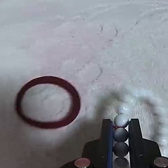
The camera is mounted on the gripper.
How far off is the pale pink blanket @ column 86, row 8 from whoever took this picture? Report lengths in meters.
0.245 meters
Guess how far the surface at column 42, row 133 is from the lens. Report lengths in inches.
5.7 inches
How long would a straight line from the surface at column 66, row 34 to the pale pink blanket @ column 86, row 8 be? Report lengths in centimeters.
6.0 centimeters
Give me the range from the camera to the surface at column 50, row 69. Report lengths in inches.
7.1 inches
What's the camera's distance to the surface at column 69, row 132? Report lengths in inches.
5.7 inches
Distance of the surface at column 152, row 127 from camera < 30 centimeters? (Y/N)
Y
